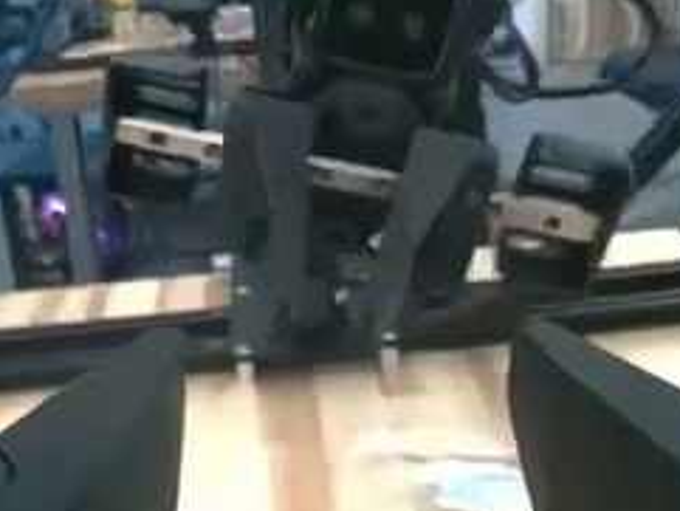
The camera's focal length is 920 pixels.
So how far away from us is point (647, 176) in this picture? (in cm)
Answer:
67.6
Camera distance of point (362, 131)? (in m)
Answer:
0.320
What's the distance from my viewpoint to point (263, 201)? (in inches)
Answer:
12.2
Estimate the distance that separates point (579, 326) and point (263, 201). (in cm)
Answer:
46.2
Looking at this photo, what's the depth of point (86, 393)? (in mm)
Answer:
83
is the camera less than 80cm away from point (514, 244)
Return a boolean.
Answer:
true
